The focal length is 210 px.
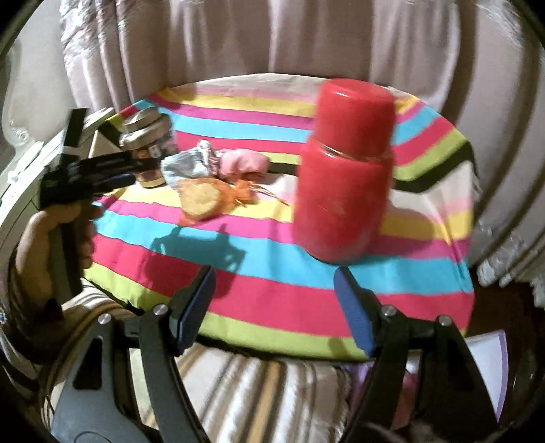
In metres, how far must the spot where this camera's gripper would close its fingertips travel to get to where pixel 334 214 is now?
0.119

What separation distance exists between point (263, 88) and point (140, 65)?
1.349 ft

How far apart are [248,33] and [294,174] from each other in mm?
428

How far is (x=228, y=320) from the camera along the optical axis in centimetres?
24.2

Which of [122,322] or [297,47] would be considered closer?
[122,322]

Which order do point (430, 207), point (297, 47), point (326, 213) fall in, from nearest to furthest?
point (326, 213) < point (430, 207) < point (297, 47)

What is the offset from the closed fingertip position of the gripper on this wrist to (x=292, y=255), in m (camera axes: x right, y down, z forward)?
(0.024, 0.025, 0.174)

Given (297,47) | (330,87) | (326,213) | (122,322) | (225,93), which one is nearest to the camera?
(122,322)

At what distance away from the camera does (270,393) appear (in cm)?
14.2

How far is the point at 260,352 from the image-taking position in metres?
0.221

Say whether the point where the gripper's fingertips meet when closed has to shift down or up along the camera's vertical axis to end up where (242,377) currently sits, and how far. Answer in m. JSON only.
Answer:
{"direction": "down", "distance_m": 0.122}

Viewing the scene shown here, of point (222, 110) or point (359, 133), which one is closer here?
point (359, 133)

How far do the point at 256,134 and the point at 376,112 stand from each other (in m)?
0.458

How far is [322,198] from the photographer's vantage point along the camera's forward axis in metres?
0.221

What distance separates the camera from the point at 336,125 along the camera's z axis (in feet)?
0.573

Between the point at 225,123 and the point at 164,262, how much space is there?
45.6 centimetres

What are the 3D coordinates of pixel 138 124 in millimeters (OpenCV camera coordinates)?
(-285, -185, 341)

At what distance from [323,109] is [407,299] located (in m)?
0.268

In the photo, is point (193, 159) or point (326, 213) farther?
point (193, 159)

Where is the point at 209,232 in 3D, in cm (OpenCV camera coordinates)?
(-10.9, 3.2, 34.0)

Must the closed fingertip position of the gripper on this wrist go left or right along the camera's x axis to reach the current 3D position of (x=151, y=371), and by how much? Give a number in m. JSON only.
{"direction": "left", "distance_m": 0.041}

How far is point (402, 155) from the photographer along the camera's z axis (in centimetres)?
43.4

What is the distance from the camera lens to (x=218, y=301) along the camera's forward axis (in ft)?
0.851

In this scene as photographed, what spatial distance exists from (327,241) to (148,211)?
355 millimetres

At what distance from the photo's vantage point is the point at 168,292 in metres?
0.265

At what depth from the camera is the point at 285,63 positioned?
48.0 cm

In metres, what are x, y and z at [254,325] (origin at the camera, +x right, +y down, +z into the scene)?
(-0.026, 0.141, 0.236)
